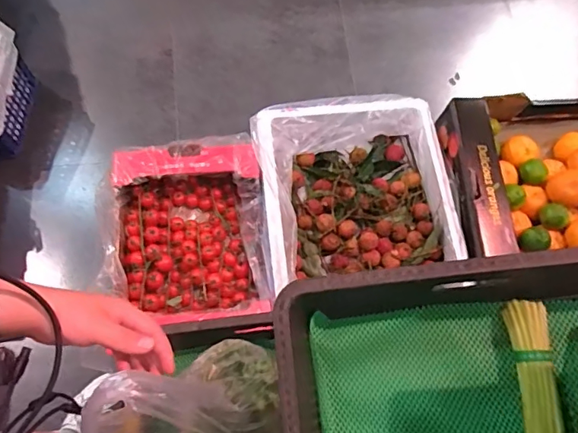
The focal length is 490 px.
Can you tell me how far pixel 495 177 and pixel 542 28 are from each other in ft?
4.25

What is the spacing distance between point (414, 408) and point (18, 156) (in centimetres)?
164.0

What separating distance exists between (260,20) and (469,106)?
114.1 centimetres

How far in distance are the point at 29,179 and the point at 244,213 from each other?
3.565 feet

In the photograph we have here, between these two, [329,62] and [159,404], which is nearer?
[159,404]

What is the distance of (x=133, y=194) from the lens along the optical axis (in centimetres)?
98.9

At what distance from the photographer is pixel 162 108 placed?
172.7 centimetres

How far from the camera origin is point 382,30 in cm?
185.1

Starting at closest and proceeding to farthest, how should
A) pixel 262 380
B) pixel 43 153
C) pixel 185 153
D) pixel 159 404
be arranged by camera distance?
pixel 159 404 < pixel 262 380 < pixel 185 153 < pixel 43 153

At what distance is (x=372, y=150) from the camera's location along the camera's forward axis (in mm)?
1010

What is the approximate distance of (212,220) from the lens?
99.3cm

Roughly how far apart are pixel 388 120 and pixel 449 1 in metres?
1.15

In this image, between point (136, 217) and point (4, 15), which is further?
point (4, 15)

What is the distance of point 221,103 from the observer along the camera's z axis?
1772mm

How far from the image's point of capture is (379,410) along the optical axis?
53.4 cm

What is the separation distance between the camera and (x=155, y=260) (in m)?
0.93

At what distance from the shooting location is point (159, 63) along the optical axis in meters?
1.84

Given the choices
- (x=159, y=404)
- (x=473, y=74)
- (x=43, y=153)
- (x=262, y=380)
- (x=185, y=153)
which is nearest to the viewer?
(x=159, y=404)

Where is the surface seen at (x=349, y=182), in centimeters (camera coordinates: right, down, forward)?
(11.7, -6.6, 97.6)

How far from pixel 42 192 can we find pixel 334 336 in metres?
1.43

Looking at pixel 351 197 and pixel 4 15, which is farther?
pixel 4 15

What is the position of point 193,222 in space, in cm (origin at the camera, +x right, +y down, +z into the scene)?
(-19.5, 1.3, 99.8)

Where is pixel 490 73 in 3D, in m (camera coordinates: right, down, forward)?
(0.736, -0.524, 1.855)
